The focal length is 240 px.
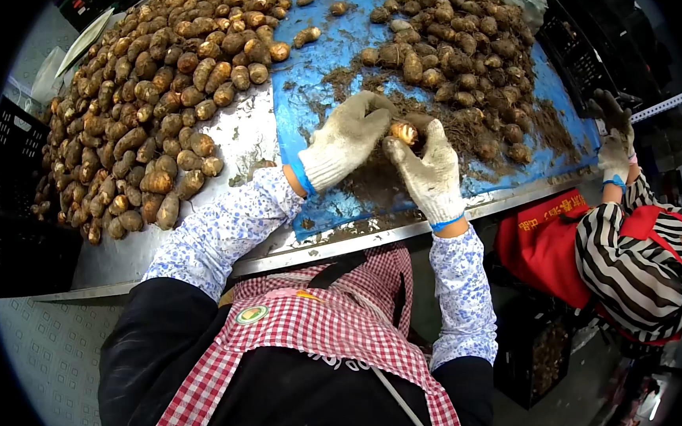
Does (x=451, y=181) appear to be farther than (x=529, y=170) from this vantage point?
No

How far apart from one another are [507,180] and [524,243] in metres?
0.29

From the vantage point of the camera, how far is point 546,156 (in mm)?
444

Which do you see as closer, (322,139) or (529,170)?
(322,139)

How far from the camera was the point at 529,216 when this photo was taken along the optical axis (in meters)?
0.63

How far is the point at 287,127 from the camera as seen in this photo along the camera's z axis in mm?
397

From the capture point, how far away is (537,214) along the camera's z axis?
0.62 m

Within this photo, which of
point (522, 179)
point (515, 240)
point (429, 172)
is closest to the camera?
point (429, 172)

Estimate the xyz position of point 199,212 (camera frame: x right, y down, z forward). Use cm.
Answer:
(-17.5, -0.1, 26.3)

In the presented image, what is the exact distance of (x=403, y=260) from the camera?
24.30 inches

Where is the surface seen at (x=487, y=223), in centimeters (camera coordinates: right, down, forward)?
(69.4, 4.8, 100.3)

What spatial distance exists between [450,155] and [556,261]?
497mm

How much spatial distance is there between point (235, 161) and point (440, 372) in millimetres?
453

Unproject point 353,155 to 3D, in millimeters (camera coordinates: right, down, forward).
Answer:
(14, -63, 259)

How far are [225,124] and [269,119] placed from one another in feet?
0.29

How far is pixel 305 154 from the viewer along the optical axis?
0.879 ft

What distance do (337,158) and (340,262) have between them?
0.27m

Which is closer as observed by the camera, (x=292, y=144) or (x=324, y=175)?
(x=324, y=175)

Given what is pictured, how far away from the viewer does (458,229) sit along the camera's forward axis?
28.2 cm

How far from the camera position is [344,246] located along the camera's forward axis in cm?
36.0

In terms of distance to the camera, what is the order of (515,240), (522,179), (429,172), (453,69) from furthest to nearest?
(515,240)
(522,179)
(453,69)
(429,172)

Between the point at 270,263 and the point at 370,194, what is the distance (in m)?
0.19

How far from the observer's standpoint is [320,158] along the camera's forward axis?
0.26 meters
